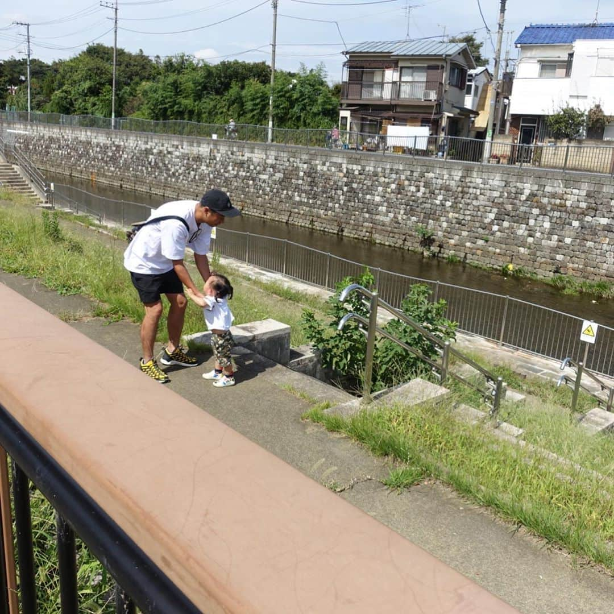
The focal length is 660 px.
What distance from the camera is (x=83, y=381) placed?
1.37 metres

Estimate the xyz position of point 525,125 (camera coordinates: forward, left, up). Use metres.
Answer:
(37.47, -12.44, 10.30)

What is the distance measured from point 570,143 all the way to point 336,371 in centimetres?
2986

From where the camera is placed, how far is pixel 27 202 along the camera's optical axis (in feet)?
77.6

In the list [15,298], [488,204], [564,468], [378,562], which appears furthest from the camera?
[488,204]

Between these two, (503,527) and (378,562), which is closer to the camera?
(378,562)

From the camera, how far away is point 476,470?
4383 millimetres

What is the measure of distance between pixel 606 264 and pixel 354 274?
908cm

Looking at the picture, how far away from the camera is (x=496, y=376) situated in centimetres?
869

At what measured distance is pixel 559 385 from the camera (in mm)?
11406

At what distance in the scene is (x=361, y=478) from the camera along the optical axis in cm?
440

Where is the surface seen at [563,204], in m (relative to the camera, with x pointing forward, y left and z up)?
(22.80, -8.88, 3.53)

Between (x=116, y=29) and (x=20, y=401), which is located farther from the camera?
(x=116, y=29)

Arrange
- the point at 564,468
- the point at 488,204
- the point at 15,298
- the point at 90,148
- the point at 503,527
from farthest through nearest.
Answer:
the point at 90,148, the point at 488,204, the point at 564,468, the point at 503,527, the point at 15,298

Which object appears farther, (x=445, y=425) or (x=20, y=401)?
(x=445, y=425)

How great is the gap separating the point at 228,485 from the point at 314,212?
103 ft

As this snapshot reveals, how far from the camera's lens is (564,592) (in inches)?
131

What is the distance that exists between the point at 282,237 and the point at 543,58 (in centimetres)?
1845

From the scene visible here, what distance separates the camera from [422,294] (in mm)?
8703

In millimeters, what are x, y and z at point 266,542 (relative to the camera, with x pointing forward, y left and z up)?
(945, 58, -338)

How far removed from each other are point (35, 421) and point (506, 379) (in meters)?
11.8

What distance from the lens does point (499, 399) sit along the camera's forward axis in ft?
27.6

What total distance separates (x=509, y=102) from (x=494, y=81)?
44.6 feet
